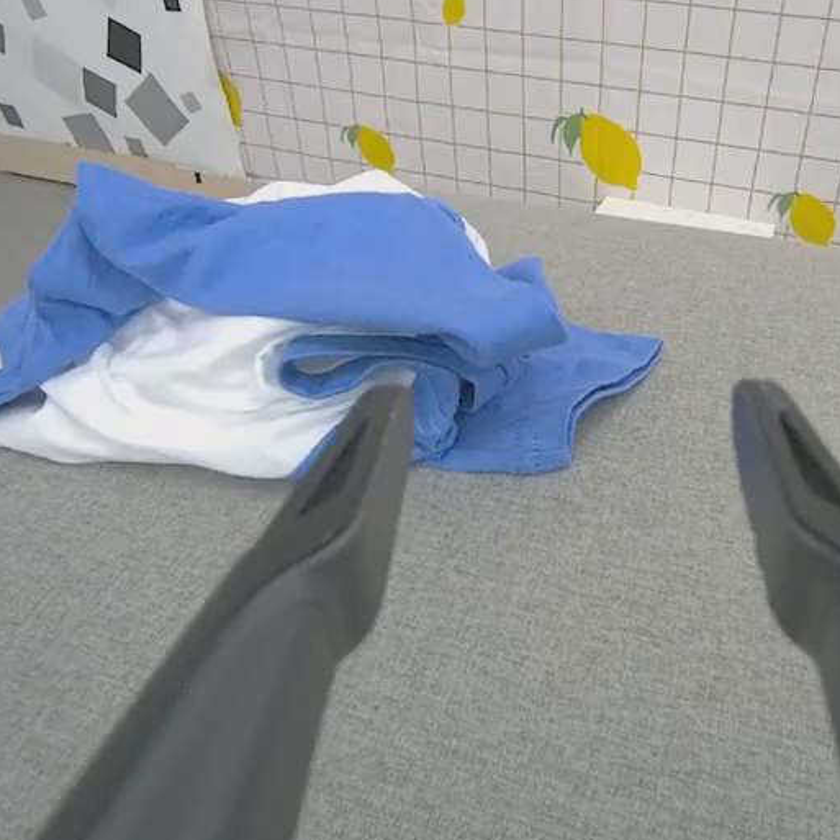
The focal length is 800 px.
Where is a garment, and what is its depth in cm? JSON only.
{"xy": [198, 333], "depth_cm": 29.9}
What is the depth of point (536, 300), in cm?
26.4
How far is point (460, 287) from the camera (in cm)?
27.0
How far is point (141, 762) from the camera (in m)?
0.059
